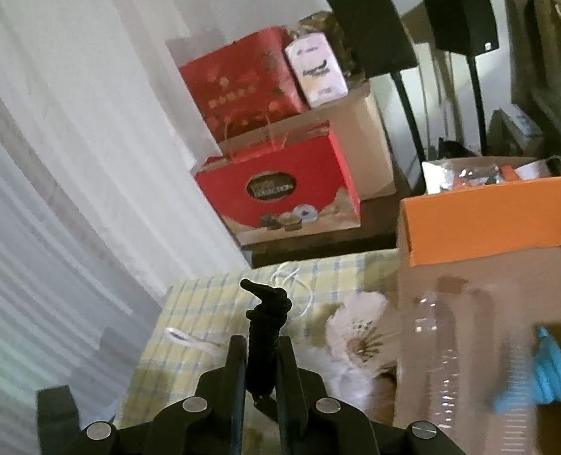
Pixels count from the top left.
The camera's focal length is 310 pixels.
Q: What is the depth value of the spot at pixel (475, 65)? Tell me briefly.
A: Approximately 65.8 centimetres.
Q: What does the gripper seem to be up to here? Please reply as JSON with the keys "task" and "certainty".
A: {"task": "holding or reaching for a dark object above a checked tablecloth", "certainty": "low"}
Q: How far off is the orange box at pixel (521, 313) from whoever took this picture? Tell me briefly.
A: Roughly 23.8 centimetres from the viewpoint.
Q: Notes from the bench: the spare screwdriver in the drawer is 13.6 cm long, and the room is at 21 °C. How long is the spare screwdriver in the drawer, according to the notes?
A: 13.6 cm
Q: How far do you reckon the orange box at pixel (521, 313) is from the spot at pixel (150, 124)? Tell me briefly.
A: That's roughly 61.5 centimetres.
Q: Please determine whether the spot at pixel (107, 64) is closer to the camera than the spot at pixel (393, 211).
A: yes
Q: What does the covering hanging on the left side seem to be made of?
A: It looks like pale fabric, hanging in folds like a curtain.
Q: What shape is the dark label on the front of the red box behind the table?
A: Oval
